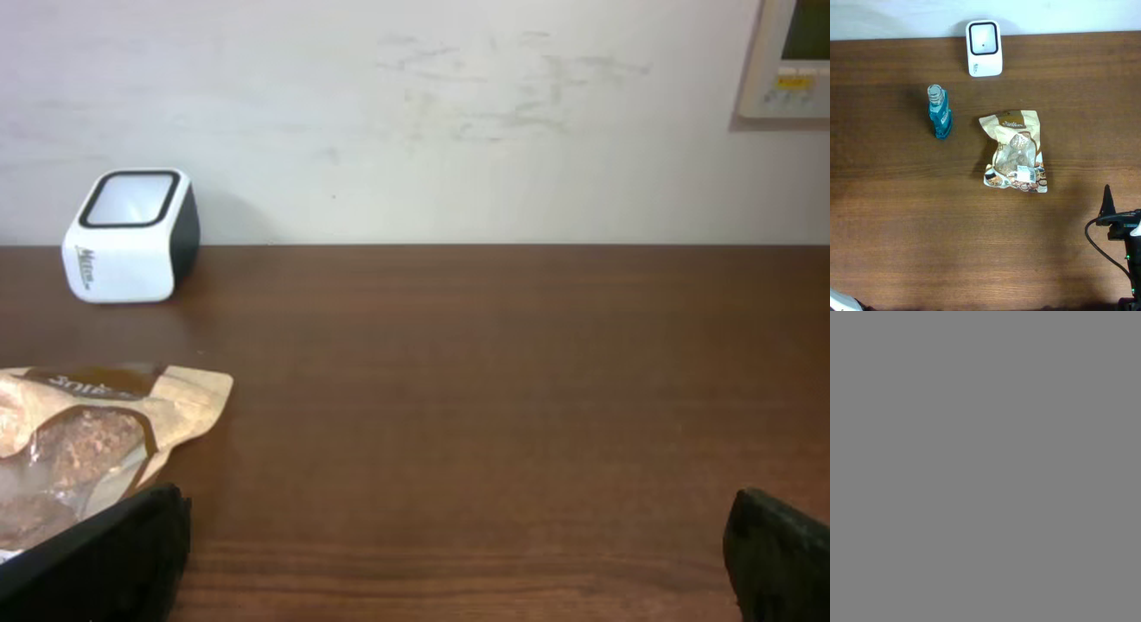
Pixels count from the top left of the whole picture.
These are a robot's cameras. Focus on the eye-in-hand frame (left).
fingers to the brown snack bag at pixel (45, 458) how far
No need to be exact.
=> 30 centimeters
